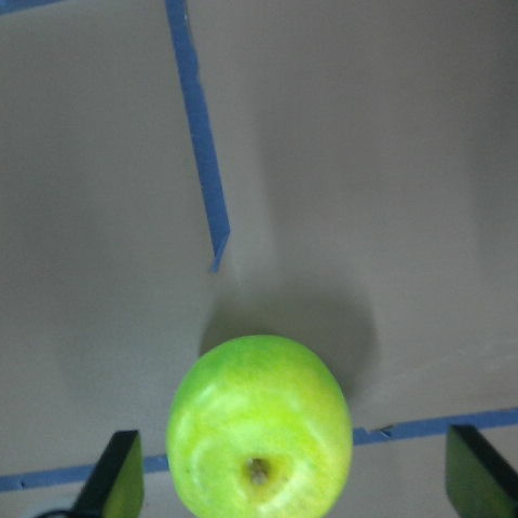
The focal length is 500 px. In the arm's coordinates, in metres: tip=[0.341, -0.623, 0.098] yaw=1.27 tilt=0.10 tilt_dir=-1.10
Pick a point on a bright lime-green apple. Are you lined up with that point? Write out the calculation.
Bright lime-green apple: pixel (259, 426)
Going straight down, the gripper lands at: (291, 385)
Gap right in the image ≈ -0.013 m
Gap up in the image ≈ -0.016 m
Image right, in the arm's axes = (cos(yaw), sin(yaw)) = (cos(1.27), sin(1.27)) = (0.296, 0.955)
Image up, in the arm's axes = (-sin(yaw), cos(yaw)) = (-0.955, 0.296)
Move = gap right × image right + gap up × image up = -0.013 × (0.296, 0.955) + (-0.016) × (-0.955, 0.296) = (0.011, -0.017) m
Target = tip + move = (0.341, -0.623) + (0.011, -0.017) = (0.352, -0.640) m
Distance to move = √(0.011² + (-0.017)²) = 0.02025 m
Lined up (within 0.02 m)? 0.02025 ≥ 0.02, so no
